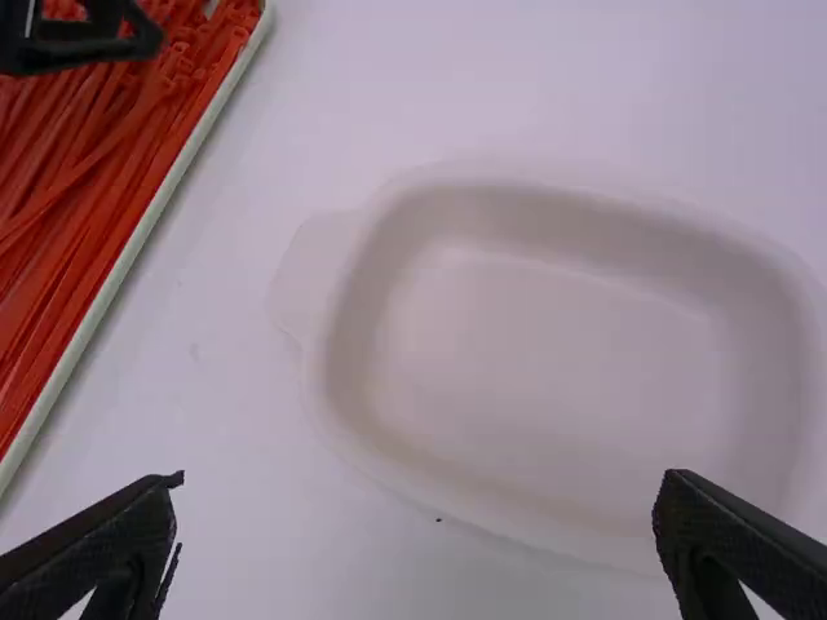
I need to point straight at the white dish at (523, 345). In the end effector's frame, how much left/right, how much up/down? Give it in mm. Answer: right: 49mm, then down: 42mm
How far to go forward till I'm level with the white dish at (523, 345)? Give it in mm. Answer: 135mm
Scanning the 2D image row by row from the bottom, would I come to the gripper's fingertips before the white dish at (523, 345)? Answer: yes
